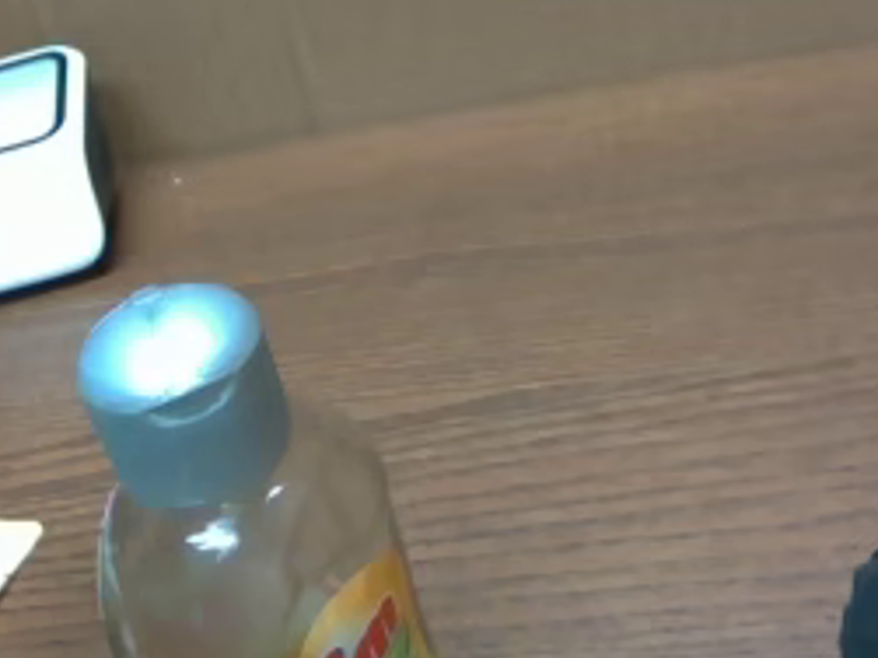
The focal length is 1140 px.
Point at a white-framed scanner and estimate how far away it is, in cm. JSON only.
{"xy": [15, 162], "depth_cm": 55.2}
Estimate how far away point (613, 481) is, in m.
0.353
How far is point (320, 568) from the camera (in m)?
0.189
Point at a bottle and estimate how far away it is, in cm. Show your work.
Pixel: (257, 593)
Opposite edges: (107, 611), (392, 526)
Apparent span = √((392 − 107)² + (611 − 526)²) = 297 px
True span ≈ 5.1 cm
Distance = focal length × true span / apparent span = 1140 × 5.1 / 297 = 19.6 cm
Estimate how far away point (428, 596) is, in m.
0.332
